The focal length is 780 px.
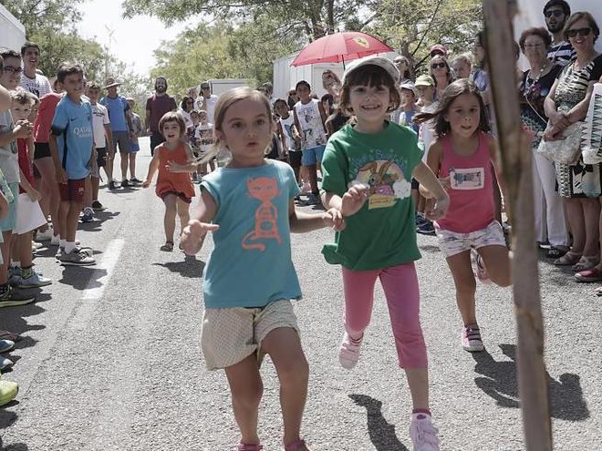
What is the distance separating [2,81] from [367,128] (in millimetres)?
4010

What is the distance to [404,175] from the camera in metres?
3.79

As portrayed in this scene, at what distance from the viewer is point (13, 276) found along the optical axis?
684 centimetres

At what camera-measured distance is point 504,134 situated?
36.0 inches

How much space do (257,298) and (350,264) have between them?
78 centimetres

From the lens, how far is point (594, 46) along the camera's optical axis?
22.0ft

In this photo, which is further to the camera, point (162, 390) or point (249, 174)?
point (162, 390)

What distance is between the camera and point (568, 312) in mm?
5511

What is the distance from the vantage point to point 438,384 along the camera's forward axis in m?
4.25

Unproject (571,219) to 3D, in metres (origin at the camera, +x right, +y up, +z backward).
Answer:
(2.42, 0.06, -6.92)

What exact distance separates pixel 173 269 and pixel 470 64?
4191 mm

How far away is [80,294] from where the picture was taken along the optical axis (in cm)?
675

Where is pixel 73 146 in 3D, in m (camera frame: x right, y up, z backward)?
(-2.35, 0.82, -8.16)

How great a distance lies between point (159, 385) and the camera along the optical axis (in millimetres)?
4400

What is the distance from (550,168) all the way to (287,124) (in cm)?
754

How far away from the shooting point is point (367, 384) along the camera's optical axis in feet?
14.0

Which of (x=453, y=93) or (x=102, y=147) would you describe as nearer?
(x=453, y=93)

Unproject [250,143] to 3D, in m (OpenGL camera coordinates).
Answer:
(-0.21, 0.34, -3.29)

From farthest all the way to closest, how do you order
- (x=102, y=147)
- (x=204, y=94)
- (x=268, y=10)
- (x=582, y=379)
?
1. (x=268, y=10)
2. (x=204, y=94)
3. (x=102, y=147)
4. (x=582, y=379)

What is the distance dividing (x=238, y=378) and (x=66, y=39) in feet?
169

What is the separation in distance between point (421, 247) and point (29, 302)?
3.94 metres

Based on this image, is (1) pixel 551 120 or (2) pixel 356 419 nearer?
(2) pixel 356 419

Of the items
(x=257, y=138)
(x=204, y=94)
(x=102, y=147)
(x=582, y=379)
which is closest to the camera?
(x=257, y=138)
